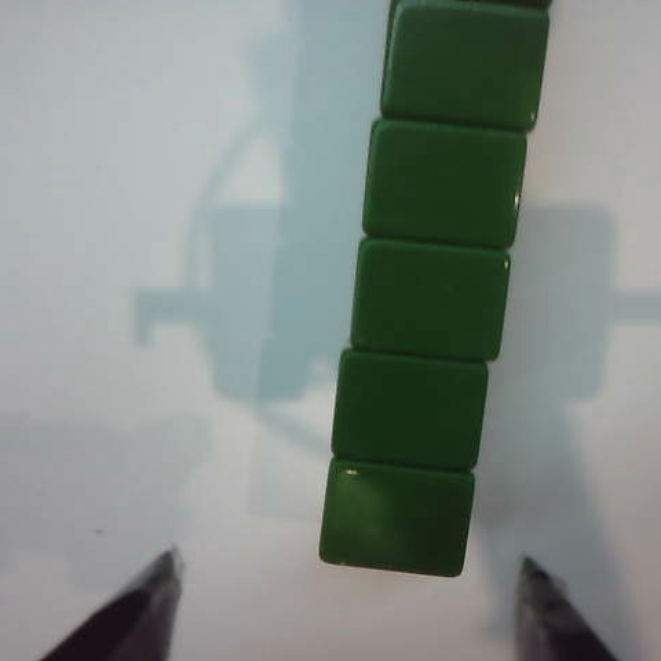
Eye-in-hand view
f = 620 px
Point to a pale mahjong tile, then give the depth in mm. I'd need a view that shows the pale mahjong tile, and this one doesn't.
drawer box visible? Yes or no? no
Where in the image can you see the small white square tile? I don't see any small white square tile in this image.
